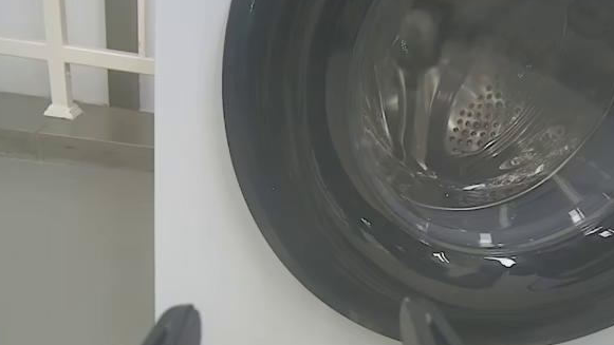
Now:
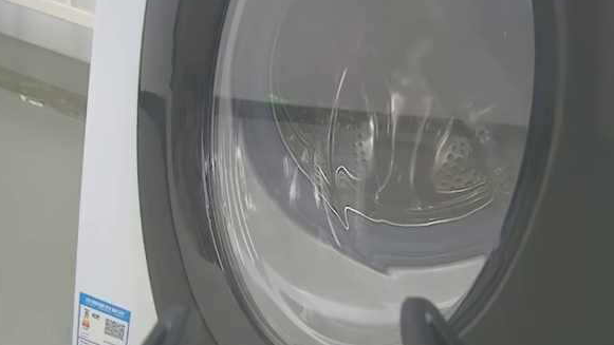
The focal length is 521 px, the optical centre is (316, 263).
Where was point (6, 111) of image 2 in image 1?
out of view
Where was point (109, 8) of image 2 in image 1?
[176, 49]
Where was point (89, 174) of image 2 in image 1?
[163, 235]
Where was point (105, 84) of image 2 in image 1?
[176, 135]
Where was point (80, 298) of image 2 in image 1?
out of view
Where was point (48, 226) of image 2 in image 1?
[45, 288]
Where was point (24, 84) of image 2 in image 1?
out of view
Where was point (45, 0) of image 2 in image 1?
out of view
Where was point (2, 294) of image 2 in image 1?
out of view
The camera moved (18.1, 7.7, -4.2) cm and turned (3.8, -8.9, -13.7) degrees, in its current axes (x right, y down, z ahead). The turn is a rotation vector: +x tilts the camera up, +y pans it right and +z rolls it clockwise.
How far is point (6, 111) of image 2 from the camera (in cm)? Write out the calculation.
In image 1: out of view, so can't triangulate
Depth by eye ≈ 132.7 cm
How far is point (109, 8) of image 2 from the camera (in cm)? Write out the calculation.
In image 1: (176, 49)
Lens distortion: small
Corrected for the turn = (176, 49) rotated by (-3.8, 8.9, 13.7) degrees = (309, 76)
Parallax in x = 309 - 109 = 200 px
Pixels from centre = 309 - 316 = -7 px
Depth = (focal length · move right - pixels from centre · move ahead) / parallax = (521 · 18.1 - (-7) · (-4.2)) / 200 = (9430.1 - 29.4) / 200 = 9400.7 / 200 = 47.0 cm
